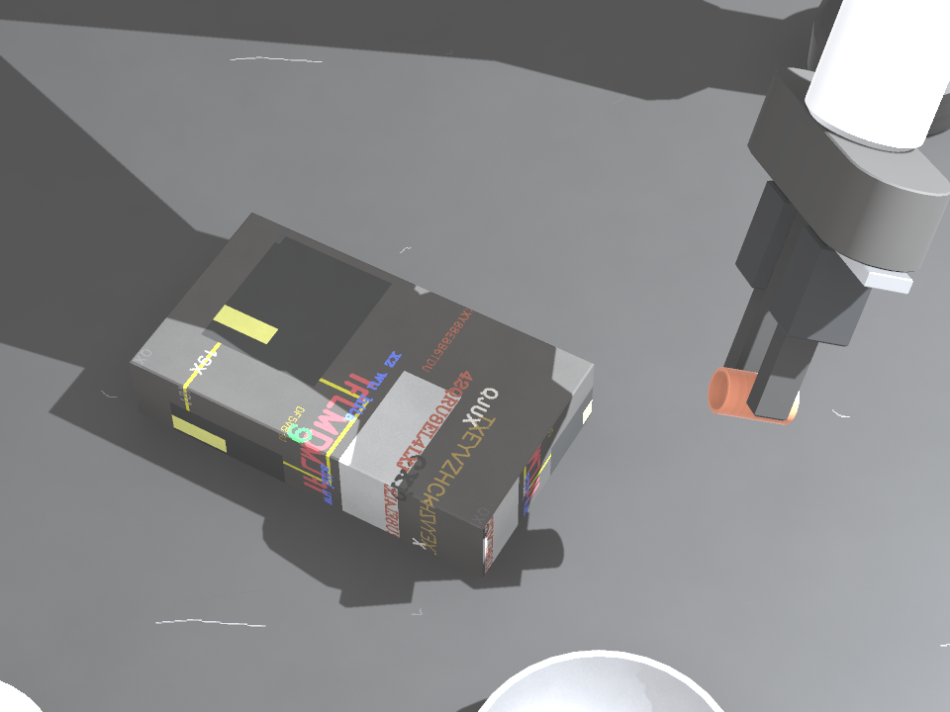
the camera and the point at (217, 297) more than 2000 millimeters apart? Yes or no? -> no
In three-dimensional space, how far apart are the box @ (365, 392) and the point at (341, 343)? -> about 28 millimeters
How far is the point at (211, 383) from me, looking through this camera? -> about 1038 millimeters
From the camera's point of view, is the box @ (365, 392) more than 2300 millimeters away? Yes or no? -> no
How far is the point at (217, 297) located from the point at (790, 526)? -> about 270 millimeters
